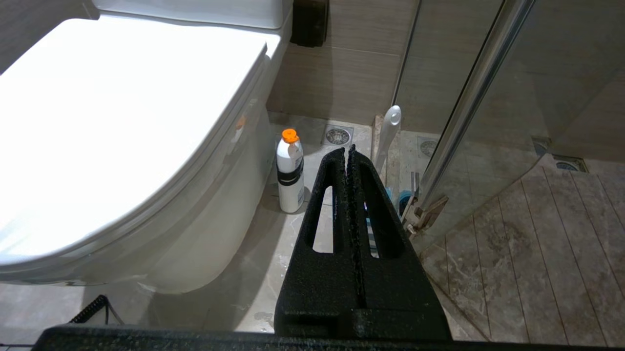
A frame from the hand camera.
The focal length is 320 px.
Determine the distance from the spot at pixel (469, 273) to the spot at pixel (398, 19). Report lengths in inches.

My estimate is 24in.

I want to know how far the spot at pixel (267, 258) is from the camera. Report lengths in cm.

73cm or so.

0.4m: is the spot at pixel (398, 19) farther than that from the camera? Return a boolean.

True

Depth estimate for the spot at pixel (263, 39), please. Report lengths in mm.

Roughly 536mm.

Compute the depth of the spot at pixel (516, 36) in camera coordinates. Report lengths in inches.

Maybe 10in.

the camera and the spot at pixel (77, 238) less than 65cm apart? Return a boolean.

True

